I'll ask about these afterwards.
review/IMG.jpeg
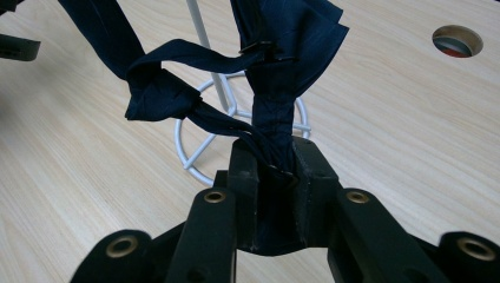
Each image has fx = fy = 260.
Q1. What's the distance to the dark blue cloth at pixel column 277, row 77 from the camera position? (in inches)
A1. 3.5

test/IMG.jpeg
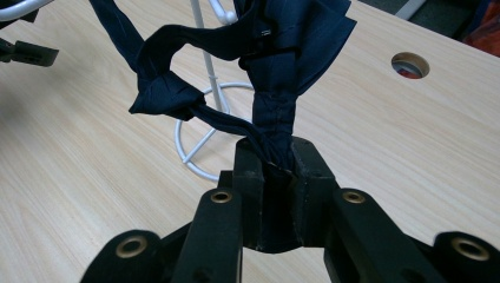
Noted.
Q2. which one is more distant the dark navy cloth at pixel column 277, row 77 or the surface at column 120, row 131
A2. surface at column 120, row 131

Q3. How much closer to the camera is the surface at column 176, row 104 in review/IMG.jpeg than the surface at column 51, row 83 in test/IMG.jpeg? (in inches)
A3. 10.7

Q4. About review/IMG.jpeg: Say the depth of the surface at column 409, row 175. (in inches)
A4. 9.0

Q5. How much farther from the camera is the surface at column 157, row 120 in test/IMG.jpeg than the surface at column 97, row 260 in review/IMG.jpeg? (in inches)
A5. 10.6

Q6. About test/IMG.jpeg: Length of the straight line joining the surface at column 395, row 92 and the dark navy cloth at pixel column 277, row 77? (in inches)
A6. 11.8

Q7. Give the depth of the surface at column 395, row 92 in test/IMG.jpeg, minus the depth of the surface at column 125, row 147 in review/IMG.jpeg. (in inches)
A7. 2.3

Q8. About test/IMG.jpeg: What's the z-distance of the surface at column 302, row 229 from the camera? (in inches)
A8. 3.1

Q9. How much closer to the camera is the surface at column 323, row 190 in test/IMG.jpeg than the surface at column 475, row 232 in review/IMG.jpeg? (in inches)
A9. 5.0

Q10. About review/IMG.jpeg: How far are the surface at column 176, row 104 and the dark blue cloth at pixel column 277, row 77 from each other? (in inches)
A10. 1.5

